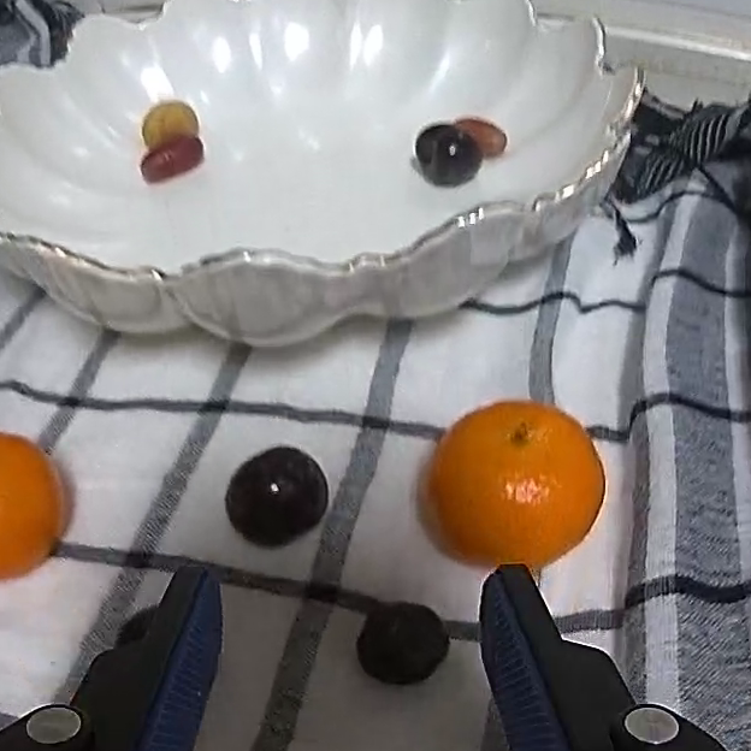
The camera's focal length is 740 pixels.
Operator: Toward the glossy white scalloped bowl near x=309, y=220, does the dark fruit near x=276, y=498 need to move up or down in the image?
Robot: up
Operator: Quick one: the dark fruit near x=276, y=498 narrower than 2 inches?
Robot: Yes
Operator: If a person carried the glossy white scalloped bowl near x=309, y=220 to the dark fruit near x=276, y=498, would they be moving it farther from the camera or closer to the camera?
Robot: closer
